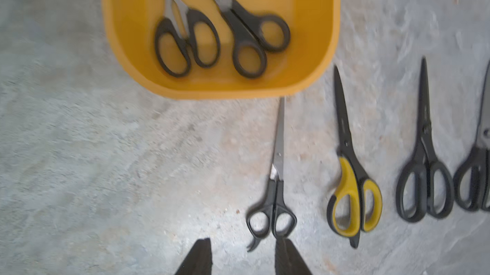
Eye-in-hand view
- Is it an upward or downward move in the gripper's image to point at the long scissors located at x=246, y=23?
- Judging by the wrist camera, the tool tip reaches alignment with the long scissors located at x=246, y=23 by moving up.
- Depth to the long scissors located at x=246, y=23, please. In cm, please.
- The range from the camera to the long scissors located at x=246, y=23 is 21.4 centimeters.
